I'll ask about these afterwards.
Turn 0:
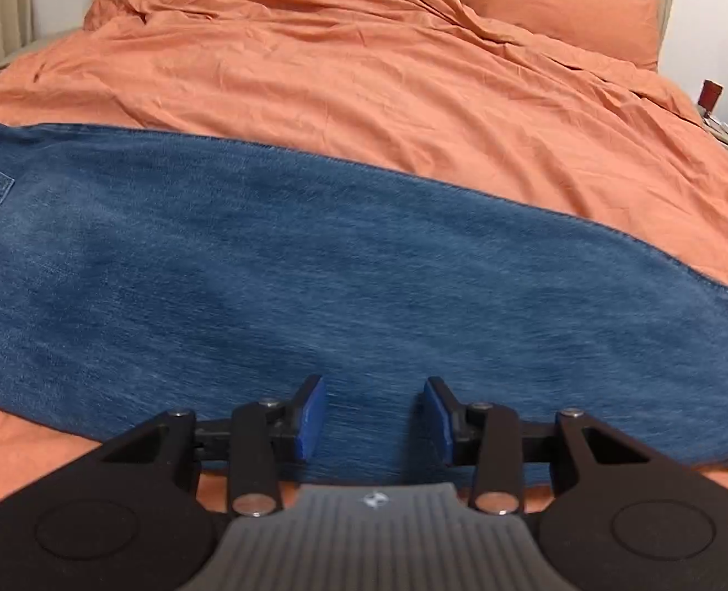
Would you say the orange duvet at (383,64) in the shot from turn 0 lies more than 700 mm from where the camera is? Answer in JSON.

{"estimate": false}

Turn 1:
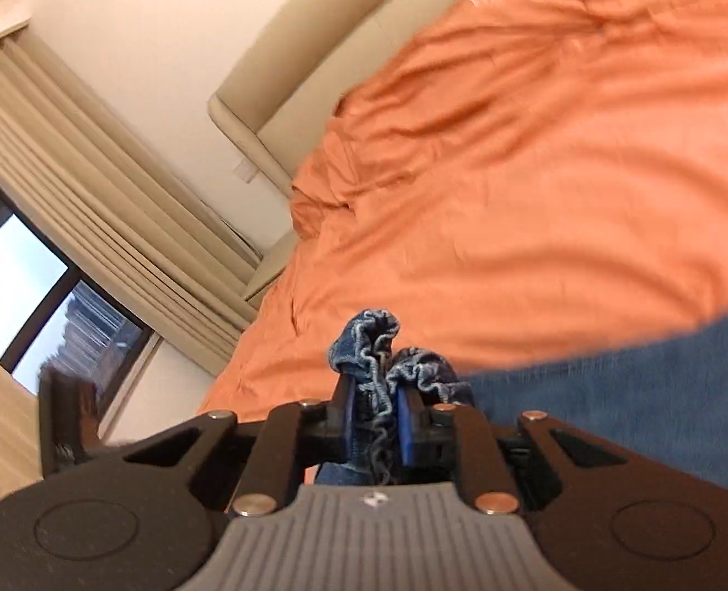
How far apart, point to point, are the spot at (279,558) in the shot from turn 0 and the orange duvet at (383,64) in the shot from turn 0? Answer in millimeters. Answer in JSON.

{"estimate_mm": 568}

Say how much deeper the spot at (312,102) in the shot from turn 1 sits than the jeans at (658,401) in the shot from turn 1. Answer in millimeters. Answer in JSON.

{"estimate_mm": 1036}

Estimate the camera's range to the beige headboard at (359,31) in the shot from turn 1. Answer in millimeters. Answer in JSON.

{"estimate_mm": 1071}

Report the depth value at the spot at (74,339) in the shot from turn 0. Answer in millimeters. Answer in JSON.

{"estimate_mm": 170}

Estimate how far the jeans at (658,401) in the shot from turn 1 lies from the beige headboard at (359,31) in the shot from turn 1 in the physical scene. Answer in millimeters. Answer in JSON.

{"estimate_mm": 1236}

